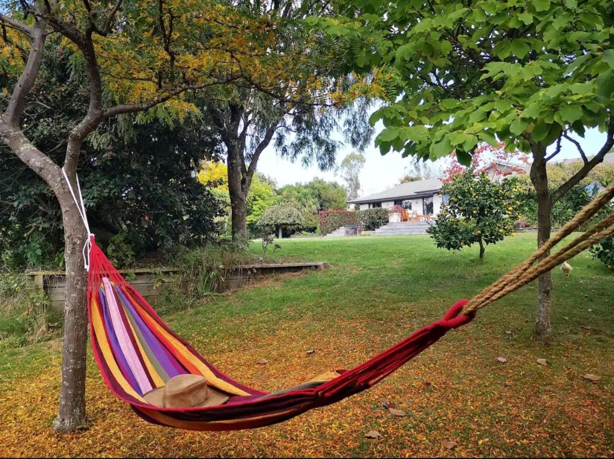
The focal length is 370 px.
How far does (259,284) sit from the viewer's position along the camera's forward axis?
4.83m

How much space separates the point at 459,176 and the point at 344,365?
3.41 metres

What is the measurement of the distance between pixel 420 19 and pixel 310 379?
7.55ft

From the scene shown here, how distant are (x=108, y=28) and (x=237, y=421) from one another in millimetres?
2080

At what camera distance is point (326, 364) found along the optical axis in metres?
2.52

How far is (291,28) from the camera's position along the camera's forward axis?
10.8 ft

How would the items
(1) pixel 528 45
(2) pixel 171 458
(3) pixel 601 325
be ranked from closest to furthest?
(2) pixel 171 458 < (1) pixel 528 45 < (3) pixel 601 325

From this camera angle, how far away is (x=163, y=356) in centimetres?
176

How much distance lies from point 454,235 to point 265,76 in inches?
123

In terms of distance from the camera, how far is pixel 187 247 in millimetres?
5094

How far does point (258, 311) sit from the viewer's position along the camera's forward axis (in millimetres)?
3875

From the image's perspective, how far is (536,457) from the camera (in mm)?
1539

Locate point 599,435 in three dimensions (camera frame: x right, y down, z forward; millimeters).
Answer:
(1293, 910, 1650)

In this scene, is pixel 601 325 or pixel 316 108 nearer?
pixel 601 325

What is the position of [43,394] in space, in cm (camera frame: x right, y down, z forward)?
(-163, 102, 230)

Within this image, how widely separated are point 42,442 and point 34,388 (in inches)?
34.6

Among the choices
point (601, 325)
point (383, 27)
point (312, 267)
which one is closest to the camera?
point (383, 27)

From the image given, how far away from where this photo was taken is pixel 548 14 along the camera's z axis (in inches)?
72.1

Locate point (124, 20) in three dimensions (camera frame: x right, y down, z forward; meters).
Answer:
(-1.74, -1.99, 3.56)

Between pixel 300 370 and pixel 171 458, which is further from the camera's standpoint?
pixel 300 370

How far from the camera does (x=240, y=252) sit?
5027 millimetres

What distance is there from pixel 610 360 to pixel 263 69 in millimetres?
3022

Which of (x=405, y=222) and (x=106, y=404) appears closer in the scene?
(x=106, y=404)
